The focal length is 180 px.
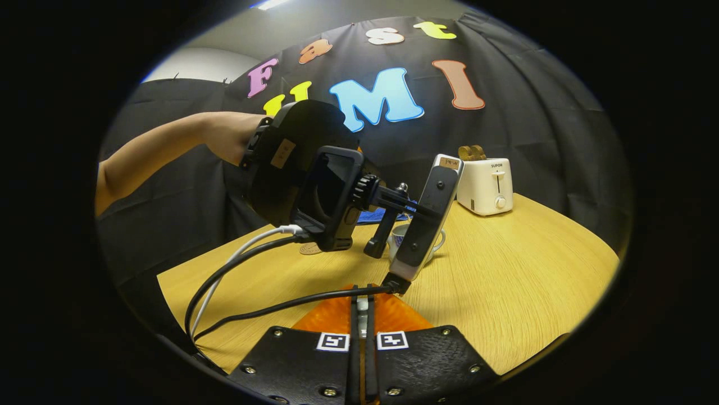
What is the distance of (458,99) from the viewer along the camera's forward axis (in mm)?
504

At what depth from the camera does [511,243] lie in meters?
0.239

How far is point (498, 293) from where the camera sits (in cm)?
14.8

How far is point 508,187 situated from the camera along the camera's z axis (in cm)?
35.2

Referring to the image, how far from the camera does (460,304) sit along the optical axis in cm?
16.1

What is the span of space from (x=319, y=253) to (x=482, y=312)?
0.350m

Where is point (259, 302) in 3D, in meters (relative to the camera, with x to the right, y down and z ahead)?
(-0.170, 0.179, 0.223)

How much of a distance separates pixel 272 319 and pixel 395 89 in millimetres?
829

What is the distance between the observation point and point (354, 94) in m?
0.595

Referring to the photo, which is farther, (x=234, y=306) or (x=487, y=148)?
(x=487, y=148)

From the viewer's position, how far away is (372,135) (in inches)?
24.68

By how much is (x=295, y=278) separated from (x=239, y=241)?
47.1 cm

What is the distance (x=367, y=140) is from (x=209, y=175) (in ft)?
2.915

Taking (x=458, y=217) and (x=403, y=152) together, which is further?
(x=403, y=152)

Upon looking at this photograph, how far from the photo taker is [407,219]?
52.3 centimetres

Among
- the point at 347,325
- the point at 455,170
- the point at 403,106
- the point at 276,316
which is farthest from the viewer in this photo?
the point at 403,106

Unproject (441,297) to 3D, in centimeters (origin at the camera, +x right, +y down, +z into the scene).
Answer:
(10.1, 12.9, 18.5)

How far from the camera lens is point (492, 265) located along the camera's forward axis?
207 mm

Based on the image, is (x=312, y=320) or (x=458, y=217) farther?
(x=458, y=217)

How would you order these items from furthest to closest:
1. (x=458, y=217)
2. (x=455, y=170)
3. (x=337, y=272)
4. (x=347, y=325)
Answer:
1. (x=458, y=217)
2. (x=337, y=272)
3. (x=455, y=170)
4. (x=347, y=325)

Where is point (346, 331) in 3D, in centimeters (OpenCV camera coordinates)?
(-0.8, 7.5, 7.4)

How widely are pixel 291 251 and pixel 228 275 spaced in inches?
7.40

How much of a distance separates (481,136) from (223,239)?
1.419 m
